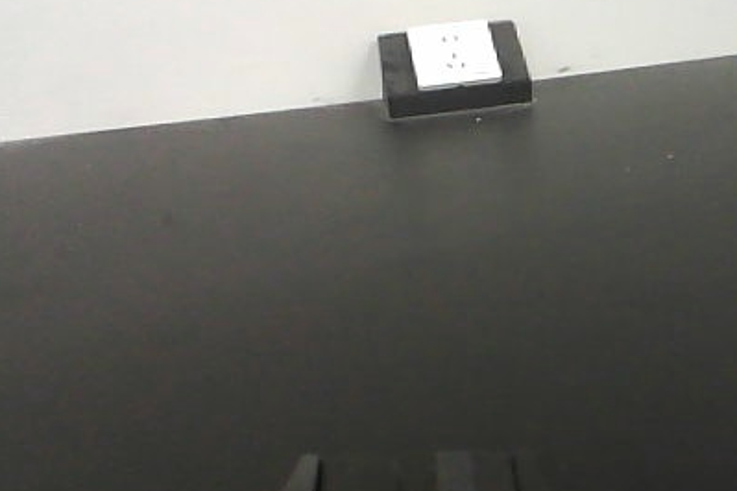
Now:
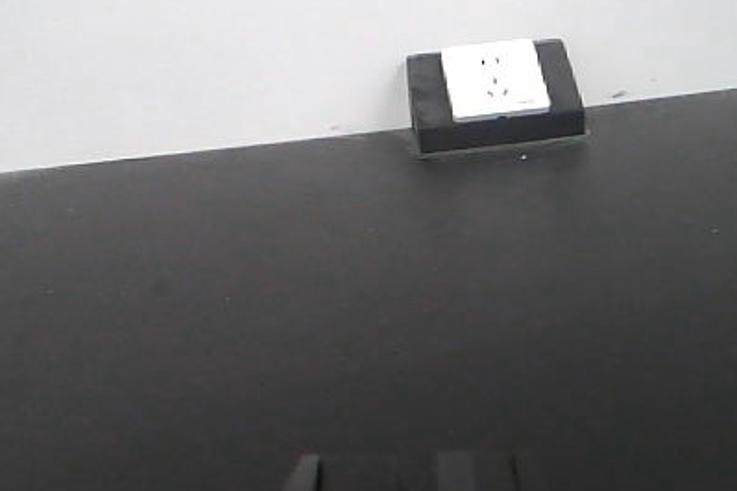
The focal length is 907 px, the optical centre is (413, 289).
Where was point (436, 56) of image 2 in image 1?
[403, 35]
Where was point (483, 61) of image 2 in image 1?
[443, 39]
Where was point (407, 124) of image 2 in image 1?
[379, 95]
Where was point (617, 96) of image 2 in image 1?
[563, 71]
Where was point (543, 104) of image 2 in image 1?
[496, 75]
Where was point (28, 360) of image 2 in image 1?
[70, 272]
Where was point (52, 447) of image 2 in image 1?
[98, 327]
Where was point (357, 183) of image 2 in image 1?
[336, 142]
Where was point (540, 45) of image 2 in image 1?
[493, 25]
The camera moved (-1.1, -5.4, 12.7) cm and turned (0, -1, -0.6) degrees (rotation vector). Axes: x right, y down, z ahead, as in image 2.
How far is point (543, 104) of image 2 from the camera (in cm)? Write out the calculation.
Same point in image 1: (496, 75)
Lens distortion: small
Corrected for the turn = (496, 75) rotated by (0, 1, 0.6) degrees = (514, 76)
Shift in x = 514 − 543 = -29 px
Pixels from centre = 514 − 413 = 101 px
Depth = (focal length × move right − pixels from centre × move ahead) / shift = (907 × (-1.1) − 101 × 12.7) / (-29) = (-997.7 − 1282.7) / (-29) = -2280.4 / (-29) = 78.6 cm
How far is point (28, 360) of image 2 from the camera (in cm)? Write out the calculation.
Same point in image 1: (70, 272)
Lens distortion: small
Corrected for the turn = (70, 272) rotated by (0, 1, 0.6) degrees = (88, 269)
Shift in y = 269 − 360 = -91 px
Pixels from centre = 269 − 289 = -20 px
Depth = (focal length × move down − pixels from centre × move ahead) / shift = (907 × (-5.4) − (-20) × 12.7) / (-91) = (-4897.8 − (-254)) / (-91) = -4643.8 / (-91) = 51.0 cm
